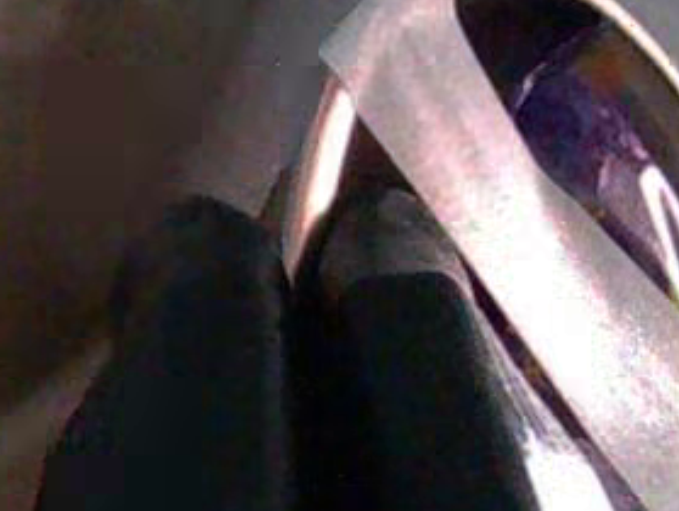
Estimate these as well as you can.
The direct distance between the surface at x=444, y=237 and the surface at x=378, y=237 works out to 1.6 cm.
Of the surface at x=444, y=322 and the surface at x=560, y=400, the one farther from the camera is the surface at x=560, y=400.
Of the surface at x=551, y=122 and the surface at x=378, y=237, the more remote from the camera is the surface at x=551, y=122.
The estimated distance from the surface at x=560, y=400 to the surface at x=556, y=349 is 0.6 cm.
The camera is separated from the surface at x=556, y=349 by 12.1 cm.
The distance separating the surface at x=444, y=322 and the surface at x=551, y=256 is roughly 5.8 cm.
